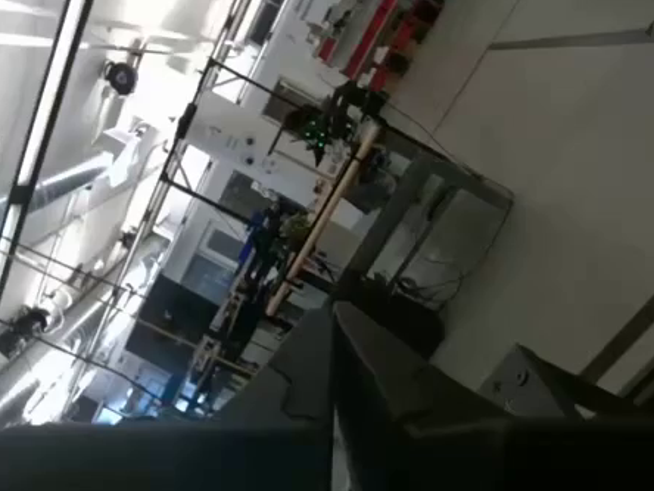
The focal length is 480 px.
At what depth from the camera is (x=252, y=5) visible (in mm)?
4443

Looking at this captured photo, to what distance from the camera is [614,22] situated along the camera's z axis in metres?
2.555

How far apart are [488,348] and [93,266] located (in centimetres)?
384.6

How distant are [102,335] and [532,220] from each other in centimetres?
382.5

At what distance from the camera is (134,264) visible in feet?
14.595

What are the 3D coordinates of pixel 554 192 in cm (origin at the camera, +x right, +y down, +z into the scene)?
(105.8, -24.8, 232.0)

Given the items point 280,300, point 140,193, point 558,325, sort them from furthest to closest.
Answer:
1. point 140,193
2. point 280,300
3. point 558,325

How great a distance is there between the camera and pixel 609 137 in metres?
2.160

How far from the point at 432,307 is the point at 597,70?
4.895ft

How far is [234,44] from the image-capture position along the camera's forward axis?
447.4cm

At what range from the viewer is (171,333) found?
116.91 inches

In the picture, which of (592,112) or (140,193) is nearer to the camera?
(592,112)

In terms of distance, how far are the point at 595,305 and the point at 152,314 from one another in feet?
7.851

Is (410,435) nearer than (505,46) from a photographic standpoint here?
Yes

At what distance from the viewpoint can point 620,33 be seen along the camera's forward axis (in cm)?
247.2

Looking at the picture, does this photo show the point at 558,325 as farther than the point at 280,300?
No

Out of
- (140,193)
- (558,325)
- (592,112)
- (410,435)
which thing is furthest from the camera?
(140,193)

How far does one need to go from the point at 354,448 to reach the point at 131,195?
4.990 meters

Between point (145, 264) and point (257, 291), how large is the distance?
189.3 cm

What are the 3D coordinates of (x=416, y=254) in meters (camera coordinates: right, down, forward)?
(0.600, 0.061, 3.328)

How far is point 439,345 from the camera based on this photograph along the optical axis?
253.6 cm

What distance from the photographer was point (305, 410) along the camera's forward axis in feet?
0.198

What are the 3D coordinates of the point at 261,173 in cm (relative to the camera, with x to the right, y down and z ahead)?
(-55.0, -59.7, 392.6)
